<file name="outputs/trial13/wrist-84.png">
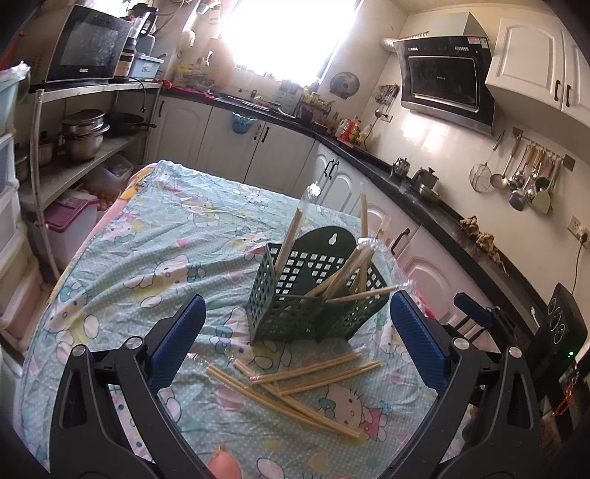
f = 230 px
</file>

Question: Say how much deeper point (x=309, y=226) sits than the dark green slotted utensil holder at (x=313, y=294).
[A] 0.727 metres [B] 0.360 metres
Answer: [B] 0.360 metres

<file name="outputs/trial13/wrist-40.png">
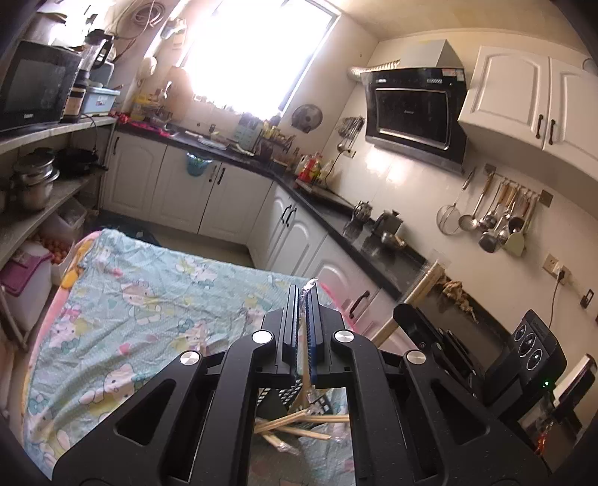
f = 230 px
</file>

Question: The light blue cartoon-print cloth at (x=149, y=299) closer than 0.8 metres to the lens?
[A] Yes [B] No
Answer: [A] Yes

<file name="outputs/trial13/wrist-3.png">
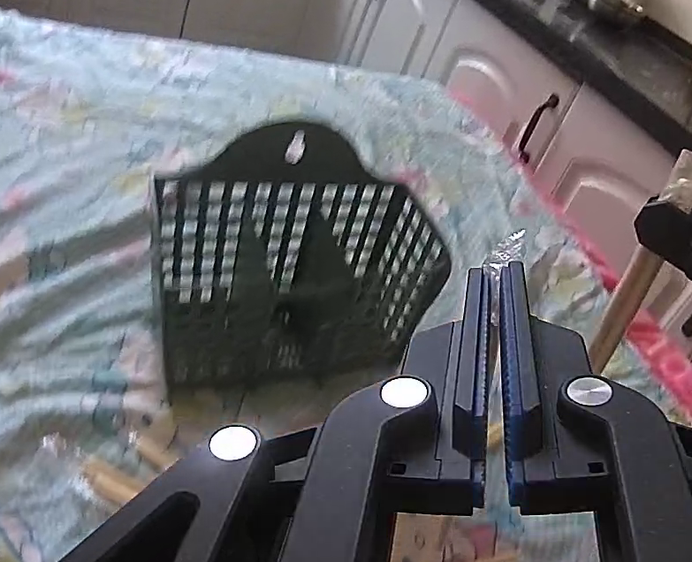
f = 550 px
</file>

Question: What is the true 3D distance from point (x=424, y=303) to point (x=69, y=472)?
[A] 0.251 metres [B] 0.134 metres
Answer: [A] 0.251 metres

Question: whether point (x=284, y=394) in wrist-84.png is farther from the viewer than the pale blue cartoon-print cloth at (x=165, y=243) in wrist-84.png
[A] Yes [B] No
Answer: [B] No

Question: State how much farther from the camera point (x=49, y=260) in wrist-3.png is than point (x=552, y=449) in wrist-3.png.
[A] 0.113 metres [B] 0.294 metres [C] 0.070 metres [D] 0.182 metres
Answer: [B] 0.294 metres

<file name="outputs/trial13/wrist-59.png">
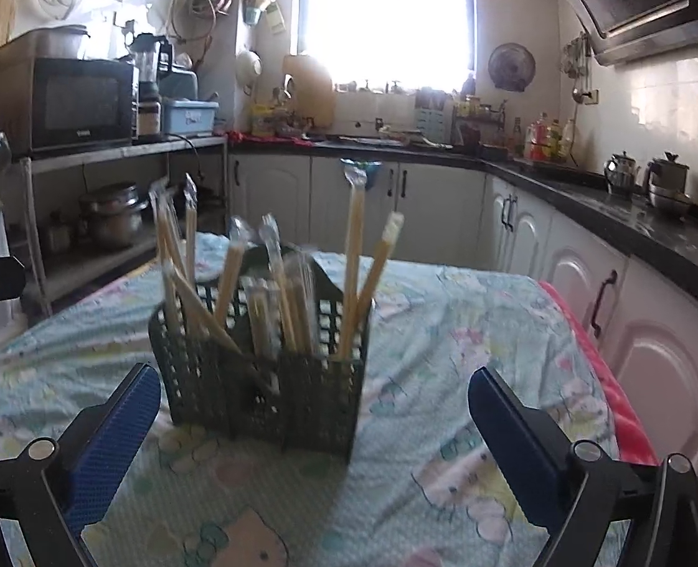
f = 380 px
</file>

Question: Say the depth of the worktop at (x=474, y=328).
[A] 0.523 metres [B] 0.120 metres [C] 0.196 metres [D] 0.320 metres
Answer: [A] 0.523 metres

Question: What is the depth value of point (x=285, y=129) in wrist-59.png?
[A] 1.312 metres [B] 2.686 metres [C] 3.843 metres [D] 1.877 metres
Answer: [D] 1.877 metres

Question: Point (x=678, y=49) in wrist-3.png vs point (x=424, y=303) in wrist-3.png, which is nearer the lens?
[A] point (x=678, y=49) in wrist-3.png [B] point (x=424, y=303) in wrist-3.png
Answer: [B] point (x=424, y=303) in wrist-3.png

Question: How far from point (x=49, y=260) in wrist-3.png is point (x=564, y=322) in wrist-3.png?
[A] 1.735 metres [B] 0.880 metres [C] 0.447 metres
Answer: [C] 0.447 metres

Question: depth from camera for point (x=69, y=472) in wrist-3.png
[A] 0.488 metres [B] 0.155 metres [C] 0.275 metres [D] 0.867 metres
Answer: [C] 0.275 metres

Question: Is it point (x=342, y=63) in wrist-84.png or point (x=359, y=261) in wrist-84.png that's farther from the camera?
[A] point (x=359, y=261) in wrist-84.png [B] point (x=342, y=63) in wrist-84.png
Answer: [B] point (x=342, y=63) in wrist-84.png

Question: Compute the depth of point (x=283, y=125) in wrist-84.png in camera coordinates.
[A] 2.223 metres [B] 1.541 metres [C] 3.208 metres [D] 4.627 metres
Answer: [B] 1.541 metres

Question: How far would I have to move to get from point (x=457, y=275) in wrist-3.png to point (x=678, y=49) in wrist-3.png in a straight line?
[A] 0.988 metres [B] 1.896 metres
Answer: [A] 0.988 metres

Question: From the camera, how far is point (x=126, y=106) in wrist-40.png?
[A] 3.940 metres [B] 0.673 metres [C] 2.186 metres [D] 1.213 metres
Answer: [D] 1.213 metres

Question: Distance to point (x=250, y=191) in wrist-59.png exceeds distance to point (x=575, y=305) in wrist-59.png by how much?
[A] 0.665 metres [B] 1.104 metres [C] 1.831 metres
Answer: [B] 1.104 metres

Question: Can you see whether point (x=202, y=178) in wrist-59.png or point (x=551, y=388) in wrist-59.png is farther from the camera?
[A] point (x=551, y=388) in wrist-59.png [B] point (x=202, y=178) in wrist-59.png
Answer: [B] point (x=202, y=178) in wrist-59.png

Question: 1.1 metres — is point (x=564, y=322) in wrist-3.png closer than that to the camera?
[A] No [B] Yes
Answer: [B] Yes

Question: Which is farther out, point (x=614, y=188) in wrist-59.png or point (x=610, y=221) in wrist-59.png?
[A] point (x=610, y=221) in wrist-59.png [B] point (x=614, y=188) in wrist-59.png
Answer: [B] point (x=614, y=188) in wrist-59.png

